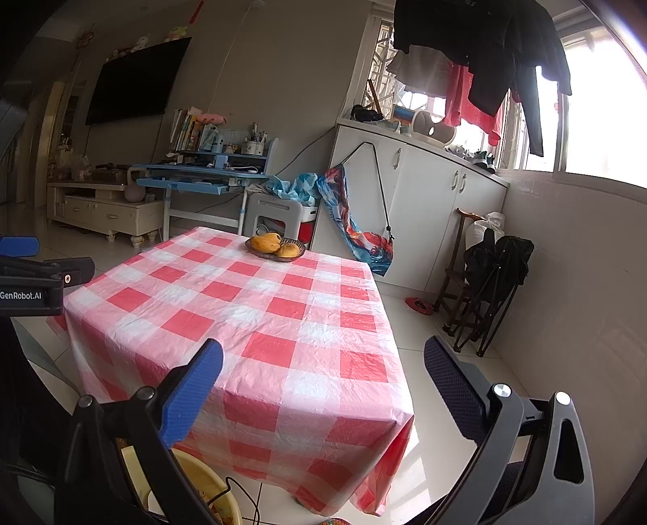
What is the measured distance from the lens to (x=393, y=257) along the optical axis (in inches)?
58.88

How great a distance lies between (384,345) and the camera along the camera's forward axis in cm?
33.0

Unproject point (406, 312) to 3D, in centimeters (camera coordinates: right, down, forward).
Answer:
(50.0, 25.2, 143.1)

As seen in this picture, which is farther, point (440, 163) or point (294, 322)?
point (440, 163)

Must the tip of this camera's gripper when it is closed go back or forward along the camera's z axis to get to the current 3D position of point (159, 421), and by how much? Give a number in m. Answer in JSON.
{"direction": "back", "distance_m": 0.074}

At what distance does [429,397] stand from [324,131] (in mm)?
1583

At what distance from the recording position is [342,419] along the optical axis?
0.693ft

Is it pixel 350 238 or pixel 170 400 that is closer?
pixel 170 400

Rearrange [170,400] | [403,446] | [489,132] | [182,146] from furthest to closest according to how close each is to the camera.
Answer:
[182,146], [489,132], [403,446], [170,400]

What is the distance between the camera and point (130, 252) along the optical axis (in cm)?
128.4

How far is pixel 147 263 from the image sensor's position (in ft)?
1.270

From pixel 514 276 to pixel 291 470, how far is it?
3.793 ft

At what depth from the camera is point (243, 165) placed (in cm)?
144.6

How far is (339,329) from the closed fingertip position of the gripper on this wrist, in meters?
0.230

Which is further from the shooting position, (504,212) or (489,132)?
(504,212)

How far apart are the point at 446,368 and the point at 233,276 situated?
419 mm

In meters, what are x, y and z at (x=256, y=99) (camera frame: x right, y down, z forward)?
(-0.453, -1.167, 1.351)

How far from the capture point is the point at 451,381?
0.267ft

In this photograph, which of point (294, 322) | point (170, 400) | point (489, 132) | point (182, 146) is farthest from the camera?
point (182, 146)

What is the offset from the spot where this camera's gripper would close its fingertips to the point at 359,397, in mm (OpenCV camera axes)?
(36, 94, 102)

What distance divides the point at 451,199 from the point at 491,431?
5.212 feet

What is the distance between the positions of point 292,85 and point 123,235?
67.09 inches

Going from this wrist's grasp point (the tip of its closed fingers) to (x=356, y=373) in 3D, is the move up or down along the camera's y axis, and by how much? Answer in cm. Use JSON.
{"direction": "down", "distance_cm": 8.2}

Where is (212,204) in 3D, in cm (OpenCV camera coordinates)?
(-78.2, -47.1, 158.2)

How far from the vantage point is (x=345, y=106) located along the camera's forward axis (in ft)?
4.562

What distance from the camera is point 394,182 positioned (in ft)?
4.375

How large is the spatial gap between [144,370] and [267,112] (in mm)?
1671
